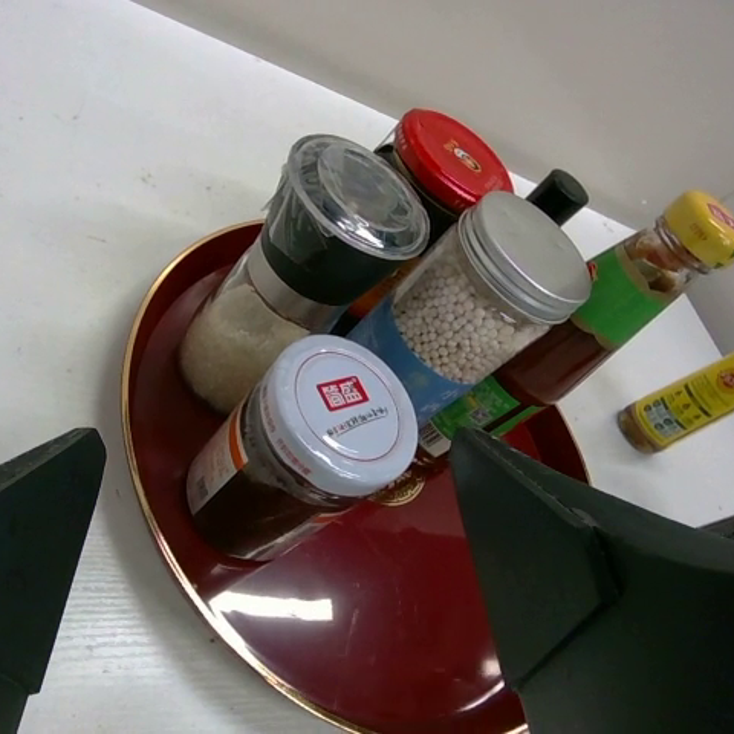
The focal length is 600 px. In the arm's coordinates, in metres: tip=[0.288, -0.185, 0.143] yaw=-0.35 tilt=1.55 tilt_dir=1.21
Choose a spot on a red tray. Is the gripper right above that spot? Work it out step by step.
Red tray: at (363, 623)
Going straight down, the gripper lands at: (124, 592)
Offset right in the picture ≈ 0.112 m
Offset up in the picture ≈ 0.003 m
Picture right, in the arm's axes = (cos(yaw), sin(yaw)) = (cos(-0.35), sin(-0.35)) = (0.939, -0.343)
Picture up, in the arm's axes = (-sin(yaw), cos(yaw)) = (0.343, 0.939)
Move = offset right × picture right + offset up × picture up = 0.112 × (0.939, -0.343) + 0.003 × (0.343, 0.939) = (0.106, -0.036) m
New position = tip + move = (0.288, -0.185) + (0.106, -0.036) = (0.394, -0.221) m
Length of the move = √(0.106² + (-0.036)²) = 0.112 m
Lined up (within 0.02 m)? 0.112 ≥ 0.02, so no
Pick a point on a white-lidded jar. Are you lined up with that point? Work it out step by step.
White-lidded jar: at (320, 436)
Going straight down, the gripper lands at: (124, 592)
Offset right in the picture ≈ 0.032 m
Offset up in the picture ≈ 0.029 m
Picture right, in the arm's axes = (cos(yaw), sin(yaw)) = (cos(-0.35), sin(-0.35)) = (0.939, -0.343)
Picture up, in the arm's axes = (-sin(yaw), cos(yaw)) = (0.343, 0.939)
Move = offset right × picture right + offset up × picture up = 0.032 × (0.939, -0.343) + 0.029 × (0.343, 0.939) = (0.040, 0.016) m
New position = tip + move = (0.288, -0.185) + (0.040, 0.016) = (0.328, -0.169) m
Length of the move = √(0.040² + 0.016²) = 0.043 m
Lined up (within 0.02 m)? 0.043 ≥ 0.02, so no
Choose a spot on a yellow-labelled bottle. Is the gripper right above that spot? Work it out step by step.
Yellow-labelled bottle: at (665, 416)
Going straight down, the gripper lands at: (124, 592)
Offset right in the picture ≈ 0.377 m
Offset up in the picture ≈ 0.180 m
Picture right, in the arm's axes = (cos(yaw), sin(yaw)) = (cos(-0.35), sin(-0.35)) = (0.939, -0.343)
Picture up, in the arm's axes = (-sin(yaw), cos(yaw)) = (0.343, 0.939)
Move = offset right × picture right + offset up × picture up = 0.377 × (0.939, -0.343) + 0.180 × (0.343, 0.939) = (0.416, 0.040) m
New position = tip + move = (0.288, -0.185) + (0.416, 0.040) = (0.704, -0.145) m
Length of the move = √(0.416² + 0.040²) = 0.418 m
Lined up (within 0.02 m)? 0.418 ≥ 0.02, so no
